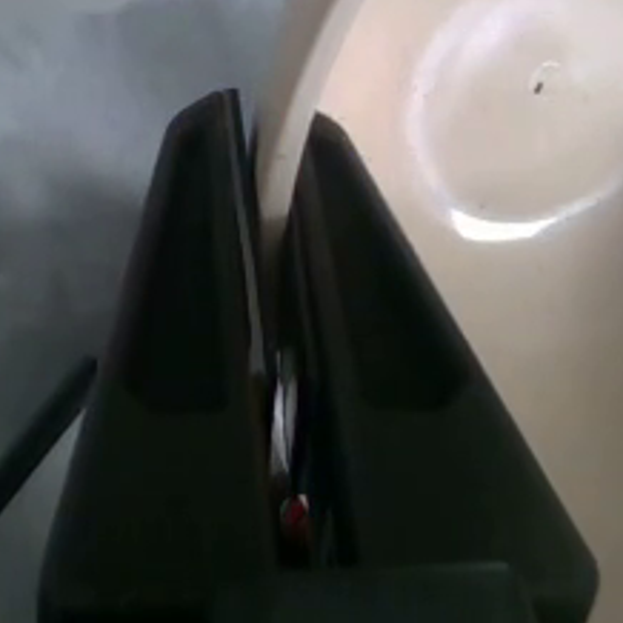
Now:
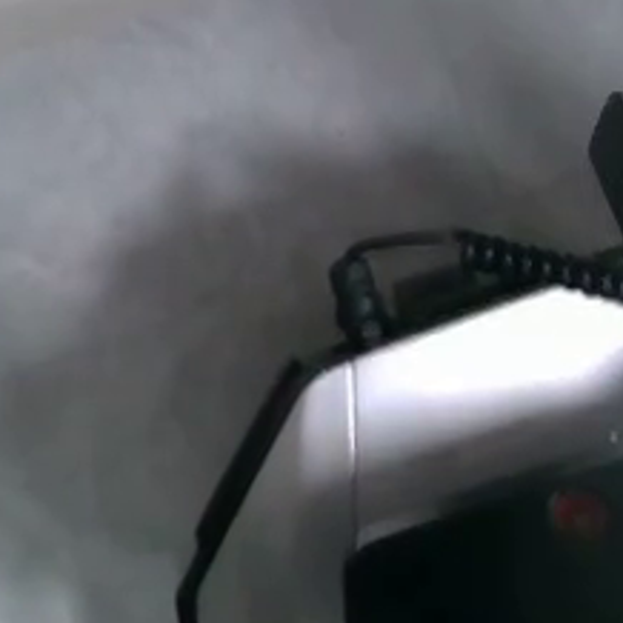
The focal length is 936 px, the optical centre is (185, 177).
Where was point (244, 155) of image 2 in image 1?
[47, 176]
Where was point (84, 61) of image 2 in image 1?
out of view
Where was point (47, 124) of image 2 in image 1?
out of view
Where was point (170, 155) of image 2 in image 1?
out of view
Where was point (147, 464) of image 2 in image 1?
out of view
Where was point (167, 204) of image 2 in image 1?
out of view
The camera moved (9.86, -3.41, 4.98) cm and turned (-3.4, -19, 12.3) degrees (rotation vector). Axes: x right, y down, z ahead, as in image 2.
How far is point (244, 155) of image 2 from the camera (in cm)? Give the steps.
Match in image 1: (47, 176)
Lens distortion: small
Without the rotation = (47, 176) rotated by (3.4, 19, -12.3) degrees = (355, 116)
Disparity in x = 355 - 244 = 111 px
Pixels from centre = 355 - 185 = 170 px
Depth = (focal length * move right - pixels from centre * move ahead) / disparity = (936 * 9.86 - 170 * 4.98) / 111 = (9228.96 - 846.6) / 111 = 8382.36 / 111 = 75.5 cm
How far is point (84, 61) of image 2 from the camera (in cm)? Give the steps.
Match in image 1: out of view, so can't triangulate
Estimated depth: about 75.8 cm
